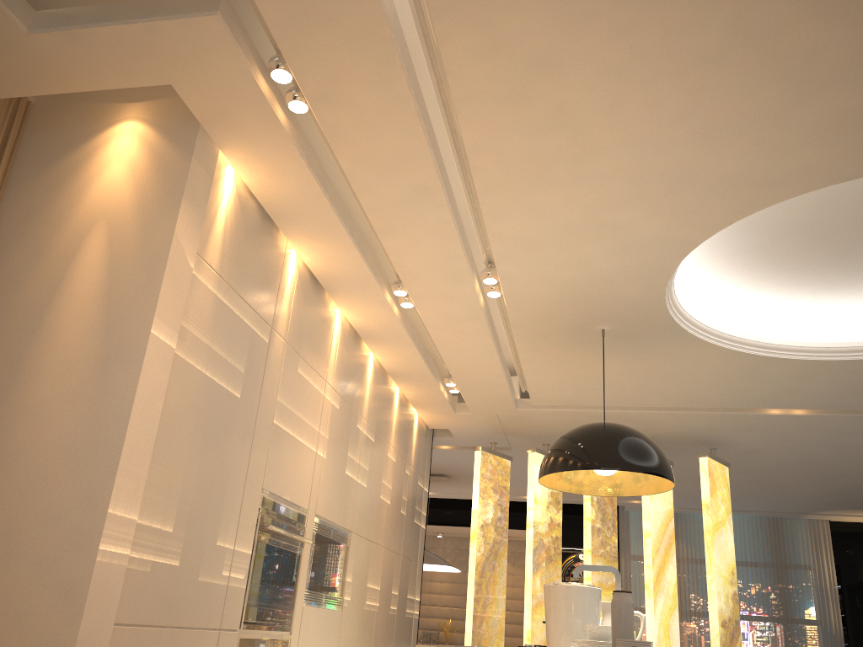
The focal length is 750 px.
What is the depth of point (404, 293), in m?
4.238
